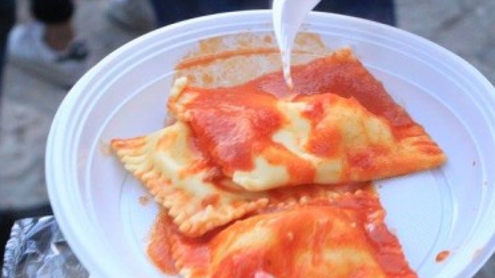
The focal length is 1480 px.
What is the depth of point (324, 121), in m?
0.699
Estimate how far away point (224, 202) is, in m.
0.685
